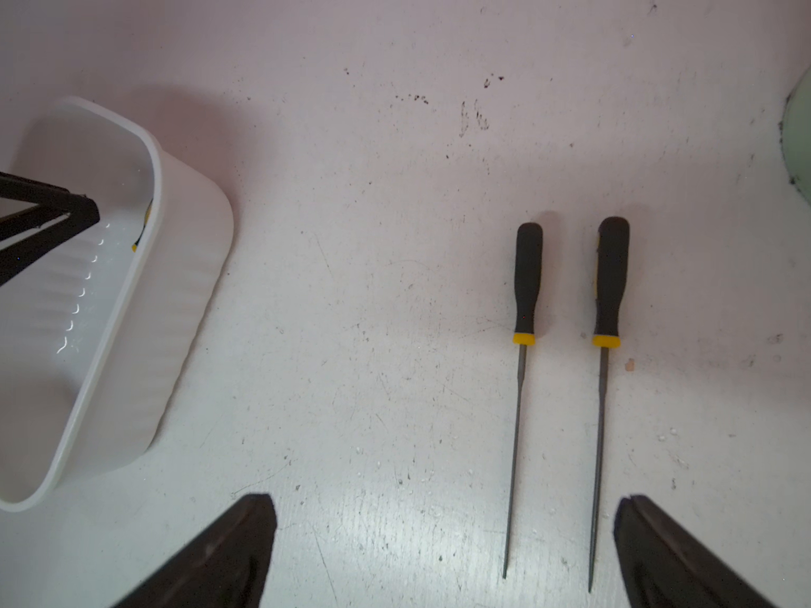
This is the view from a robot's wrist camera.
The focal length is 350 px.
to reach the white storage box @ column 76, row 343 do the jaws go right? True or false?
False.
Is the white storage box still farther away than 40 centimetres along the line the tool tip is pointing? True or false?
False.
